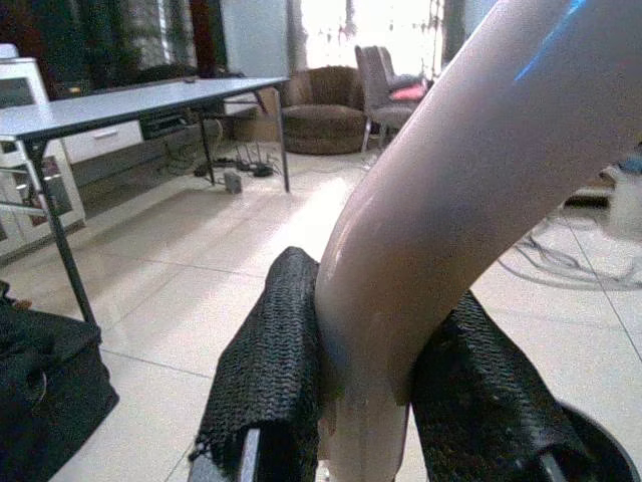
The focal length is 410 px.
What's the straight distance from the surface at <290, 304> over to the surface at <65, 366>?
[1] 22 cm
[2] 98 cm
[3] 46 cm
Answer: 2
What's the straight distance from the surface at <419, 119> over to the surface at <94, 423>?
[1] 59 cm
[2] 213 cm
[3] 405 cm
[4] 112 cm
Answer: 4
What's the straight distance from the surface at <482, 257> over to the surface at <83, 347>?
[1] 103 cm
[2] 69 cm
Answer: 1
Pick the nearer of the surface at <290, 304> and the surface at <83, 347>.
[1] the surface at <83, 347>
[2] the surface at <290, 304>
Answer: 2
